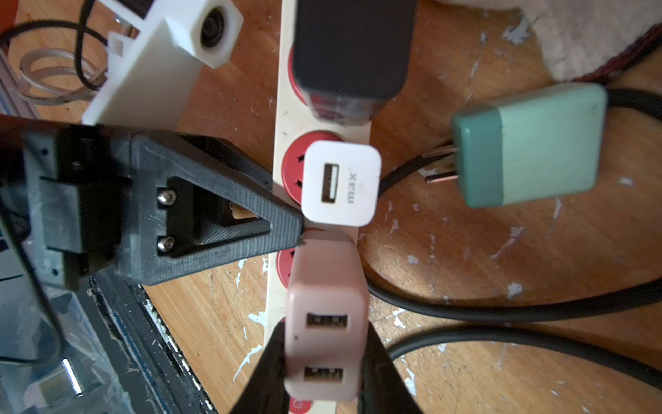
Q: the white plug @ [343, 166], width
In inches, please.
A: 1.1 inches.
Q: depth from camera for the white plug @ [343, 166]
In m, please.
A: 0.081 metres.
